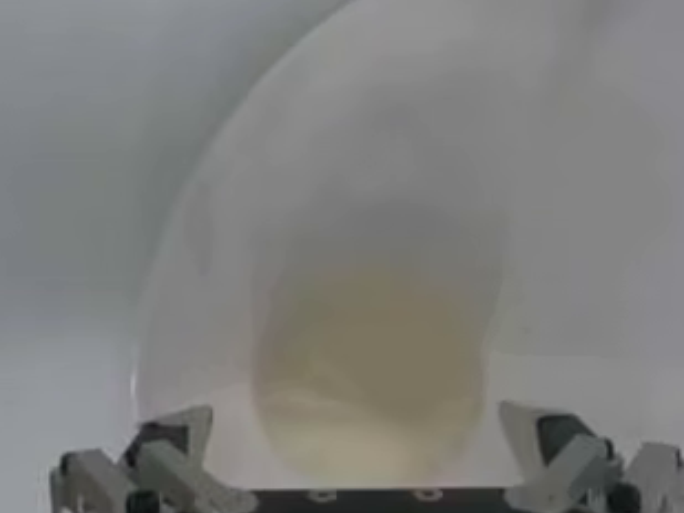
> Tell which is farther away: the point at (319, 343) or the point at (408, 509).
The point at (319, 343).
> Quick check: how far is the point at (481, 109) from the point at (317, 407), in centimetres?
Around 11.9 centimeters.
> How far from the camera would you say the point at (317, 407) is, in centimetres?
Around 25.5 centimeters.
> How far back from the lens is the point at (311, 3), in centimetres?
Around 25.4 centimeters.
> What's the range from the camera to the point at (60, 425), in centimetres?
Around 25.5 centimeters.
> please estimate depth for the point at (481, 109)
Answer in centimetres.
Around 25.8 centimeters.
